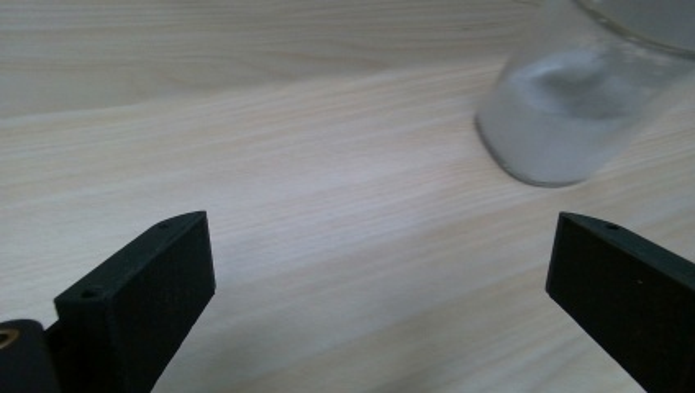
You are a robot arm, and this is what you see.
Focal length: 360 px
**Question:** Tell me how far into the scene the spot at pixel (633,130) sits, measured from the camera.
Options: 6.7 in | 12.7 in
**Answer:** 6.7 in

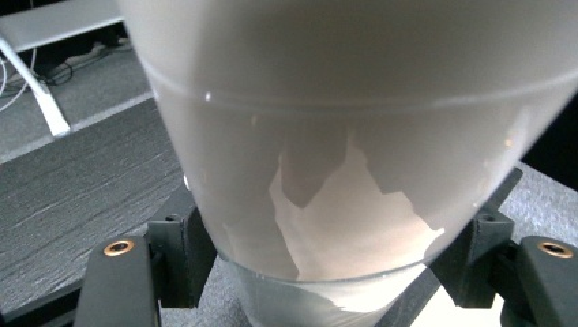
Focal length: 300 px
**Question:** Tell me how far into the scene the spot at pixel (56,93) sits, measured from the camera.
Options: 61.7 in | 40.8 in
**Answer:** 61.7 in

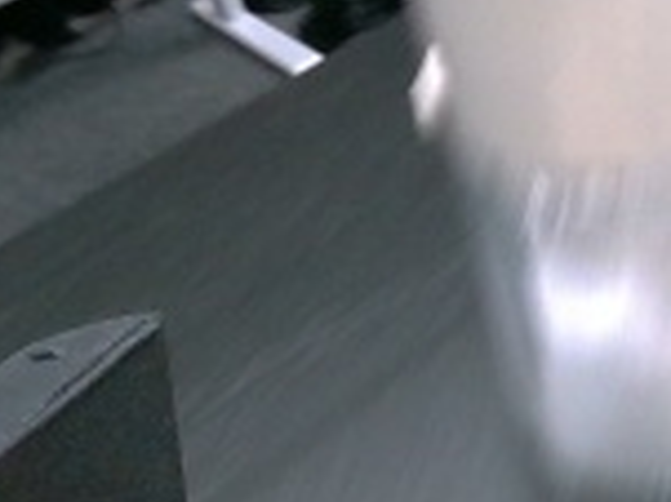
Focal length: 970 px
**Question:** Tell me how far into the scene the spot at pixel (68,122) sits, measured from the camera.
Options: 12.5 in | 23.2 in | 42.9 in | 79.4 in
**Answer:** 79.4 in

